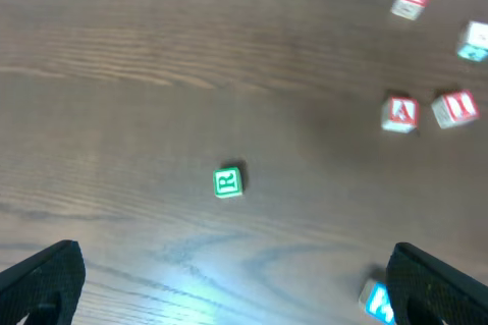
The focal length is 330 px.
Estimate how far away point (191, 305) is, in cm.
38.4
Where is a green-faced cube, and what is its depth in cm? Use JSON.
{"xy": [227, 185], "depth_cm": 38.0}
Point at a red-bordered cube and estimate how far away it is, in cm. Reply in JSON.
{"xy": [399, 117], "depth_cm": 37.3}
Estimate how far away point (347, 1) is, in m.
0.448
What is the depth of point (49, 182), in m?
0.441
